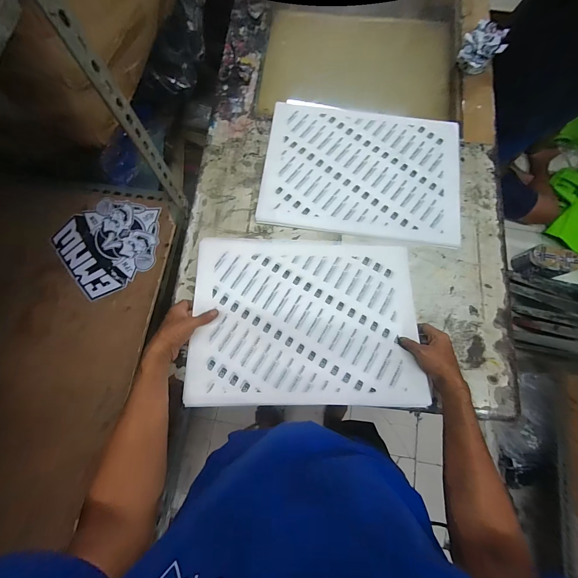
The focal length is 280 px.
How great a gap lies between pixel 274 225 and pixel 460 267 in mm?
411

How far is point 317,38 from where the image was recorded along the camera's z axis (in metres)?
0.80

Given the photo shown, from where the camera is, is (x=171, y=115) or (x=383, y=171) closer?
(x=383, y=171)

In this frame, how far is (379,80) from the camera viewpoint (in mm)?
827

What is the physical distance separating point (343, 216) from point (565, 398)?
92.9 cm

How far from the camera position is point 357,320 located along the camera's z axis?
0.58 metres

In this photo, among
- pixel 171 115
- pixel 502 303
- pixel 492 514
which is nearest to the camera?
pixel 492 514

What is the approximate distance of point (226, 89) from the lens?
27.95 inches

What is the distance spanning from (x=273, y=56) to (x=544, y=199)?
1.45 m

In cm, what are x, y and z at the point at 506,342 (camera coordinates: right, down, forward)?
(43.6, 10.7, 56.6)

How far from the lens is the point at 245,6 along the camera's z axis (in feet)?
2.47

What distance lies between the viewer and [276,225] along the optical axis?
62.3 cm

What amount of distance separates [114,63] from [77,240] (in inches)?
12.87

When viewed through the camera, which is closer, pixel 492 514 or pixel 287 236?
pixel 492 514

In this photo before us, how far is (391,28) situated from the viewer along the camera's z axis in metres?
0.80

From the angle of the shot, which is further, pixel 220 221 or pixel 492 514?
pixel 220 221

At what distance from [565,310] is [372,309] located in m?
0.96

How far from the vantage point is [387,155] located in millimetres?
656

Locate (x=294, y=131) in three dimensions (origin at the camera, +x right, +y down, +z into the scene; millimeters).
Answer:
(14, -375, 672)

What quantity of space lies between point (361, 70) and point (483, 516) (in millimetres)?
1038

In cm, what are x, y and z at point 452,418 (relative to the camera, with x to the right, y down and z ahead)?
(25.3, 20.1, 43.9)

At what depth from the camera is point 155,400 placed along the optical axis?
403mm

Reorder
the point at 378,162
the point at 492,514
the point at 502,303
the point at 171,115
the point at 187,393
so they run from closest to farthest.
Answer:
the point at 492,514 < the point at 187,393 < the point at 502,303 < the point at 378,162 < the point at 171,115
